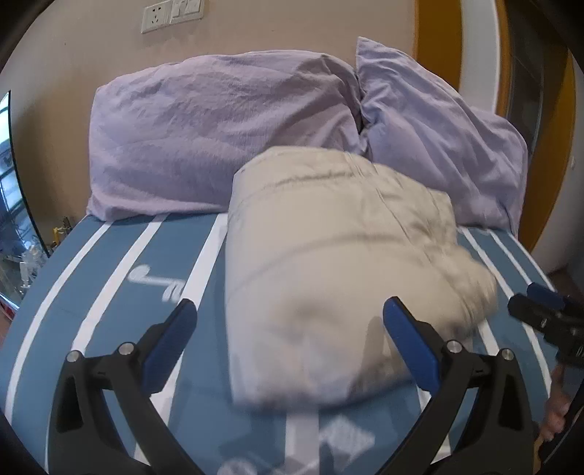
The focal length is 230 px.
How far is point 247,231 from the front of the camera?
194 mm

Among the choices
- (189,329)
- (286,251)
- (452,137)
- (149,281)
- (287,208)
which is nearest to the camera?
(189,329)

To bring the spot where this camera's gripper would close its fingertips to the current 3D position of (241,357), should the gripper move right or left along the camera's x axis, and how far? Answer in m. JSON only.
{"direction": "left", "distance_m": 0.033}

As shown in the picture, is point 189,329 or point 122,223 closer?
point 189,329

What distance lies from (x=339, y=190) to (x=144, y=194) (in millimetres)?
366

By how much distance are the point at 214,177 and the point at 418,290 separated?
0.349m

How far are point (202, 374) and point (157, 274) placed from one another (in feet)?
0.539

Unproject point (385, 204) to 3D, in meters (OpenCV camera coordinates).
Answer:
(0.084, -0.030, 0.188)

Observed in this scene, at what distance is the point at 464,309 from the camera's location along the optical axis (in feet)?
0.389

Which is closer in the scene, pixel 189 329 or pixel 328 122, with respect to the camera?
pixel 189 329

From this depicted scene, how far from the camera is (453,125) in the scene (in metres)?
0.331

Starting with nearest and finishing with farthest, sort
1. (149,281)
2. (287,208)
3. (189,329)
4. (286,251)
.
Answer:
1. (189,329)
2. (286,251)
3. (287,208)
4. (149,281)

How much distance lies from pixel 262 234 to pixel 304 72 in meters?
0.331

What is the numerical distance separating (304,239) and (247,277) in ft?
0.165

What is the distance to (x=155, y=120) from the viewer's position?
30.9 cm

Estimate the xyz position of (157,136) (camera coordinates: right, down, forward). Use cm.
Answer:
(-23.9, -18.1, 31.9)

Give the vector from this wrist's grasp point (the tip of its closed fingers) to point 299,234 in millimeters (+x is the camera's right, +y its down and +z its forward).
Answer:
(6, -37, 34)

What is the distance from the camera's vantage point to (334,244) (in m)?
0.152

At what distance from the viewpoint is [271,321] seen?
5.17 inches

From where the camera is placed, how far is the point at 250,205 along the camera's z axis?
21.5cm

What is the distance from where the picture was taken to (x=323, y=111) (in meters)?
0.378

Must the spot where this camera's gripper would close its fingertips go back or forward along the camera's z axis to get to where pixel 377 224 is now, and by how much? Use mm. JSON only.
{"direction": "forward", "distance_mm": 37}

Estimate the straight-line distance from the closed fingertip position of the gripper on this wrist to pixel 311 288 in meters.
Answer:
0.013

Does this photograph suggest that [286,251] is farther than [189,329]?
Yes

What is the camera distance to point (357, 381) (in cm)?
10.8

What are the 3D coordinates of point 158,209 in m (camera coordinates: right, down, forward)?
(-0.251, -0.055, 0.368)

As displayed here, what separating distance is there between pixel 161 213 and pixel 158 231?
0.044 meters
